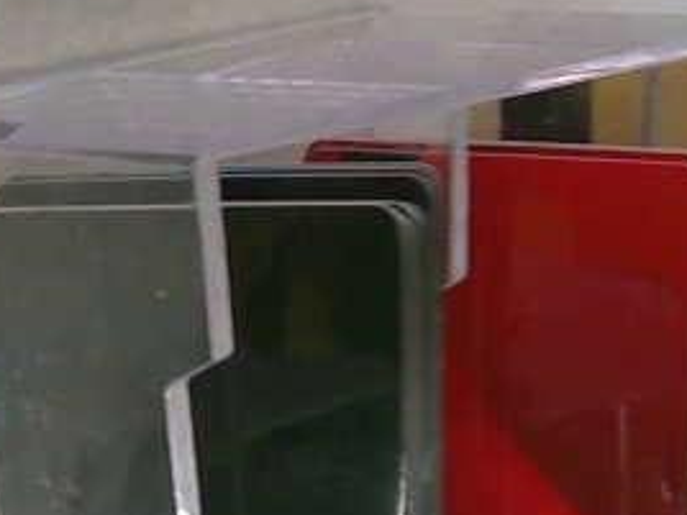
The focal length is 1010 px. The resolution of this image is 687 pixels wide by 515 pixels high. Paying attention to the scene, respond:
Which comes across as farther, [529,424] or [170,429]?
[529,424]

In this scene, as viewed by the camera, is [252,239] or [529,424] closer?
[252,239]

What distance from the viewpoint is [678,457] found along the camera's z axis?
0.138m

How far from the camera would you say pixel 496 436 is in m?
0.143

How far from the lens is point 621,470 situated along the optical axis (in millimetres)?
140

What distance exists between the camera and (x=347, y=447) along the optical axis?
0.120m

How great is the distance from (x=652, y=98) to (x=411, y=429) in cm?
6.0

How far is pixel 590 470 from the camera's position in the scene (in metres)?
0.141

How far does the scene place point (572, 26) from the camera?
0.740ft

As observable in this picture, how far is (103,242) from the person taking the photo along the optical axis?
0.111 meters

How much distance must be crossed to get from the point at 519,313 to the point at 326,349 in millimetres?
33

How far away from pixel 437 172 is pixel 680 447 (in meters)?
0.052

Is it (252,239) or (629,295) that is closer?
(252,239)

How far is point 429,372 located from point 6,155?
0.055 meters

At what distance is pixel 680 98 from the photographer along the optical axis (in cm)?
14.5

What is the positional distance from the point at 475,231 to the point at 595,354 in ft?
0.074

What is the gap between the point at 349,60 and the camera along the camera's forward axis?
160mm

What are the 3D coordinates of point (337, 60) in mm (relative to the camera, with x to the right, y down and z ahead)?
(-1, -31, 160)

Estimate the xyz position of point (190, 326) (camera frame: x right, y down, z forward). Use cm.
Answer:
(-1.7, 0.8, 11.0)

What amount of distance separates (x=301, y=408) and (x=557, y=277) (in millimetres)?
40

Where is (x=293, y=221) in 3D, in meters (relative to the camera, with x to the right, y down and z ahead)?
(-0.006, -0.004, 0.112)
